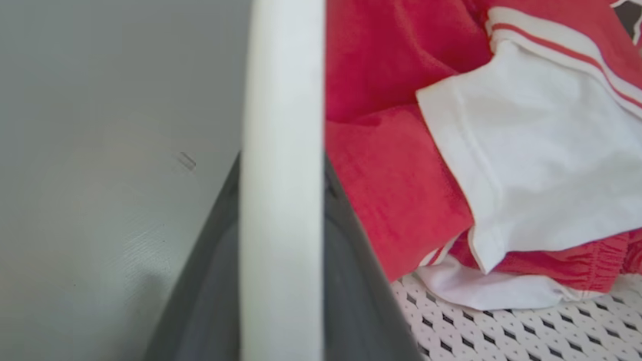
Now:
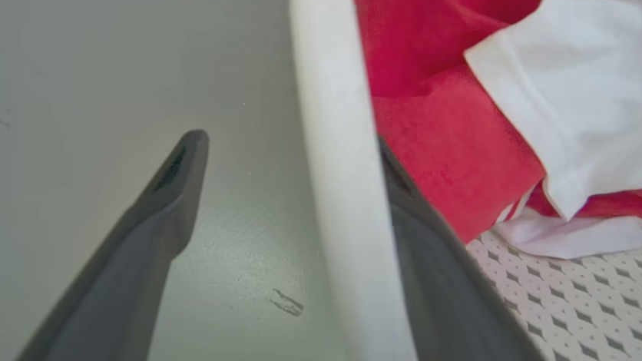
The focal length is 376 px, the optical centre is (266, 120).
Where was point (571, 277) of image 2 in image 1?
[482, 328]
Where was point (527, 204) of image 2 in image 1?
[450, 252]
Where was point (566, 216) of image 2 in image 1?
[485, 269]
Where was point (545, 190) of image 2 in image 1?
[470, 240]
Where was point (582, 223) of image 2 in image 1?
[498, 277]
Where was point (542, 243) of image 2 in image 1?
[459, 291]
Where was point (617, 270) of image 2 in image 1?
[524, 326]
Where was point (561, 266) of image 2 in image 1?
[474, 316]
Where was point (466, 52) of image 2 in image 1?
[418, 92]
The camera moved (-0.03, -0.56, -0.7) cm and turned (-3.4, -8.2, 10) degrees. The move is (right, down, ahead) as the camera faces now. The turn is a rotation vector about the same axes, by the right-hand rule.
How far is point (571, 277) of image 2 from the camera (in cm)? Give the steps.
Same point in image 1: (482, 328)
Lens distortion: too large to triangulate
Depth by eye ≈ 16.4 cm
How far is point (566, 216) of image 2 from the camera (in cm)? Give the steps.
Same point in image 1: (485, 269)
Lens distortion: too large to triangulate
Depth by eye ≈ 16.9 cm
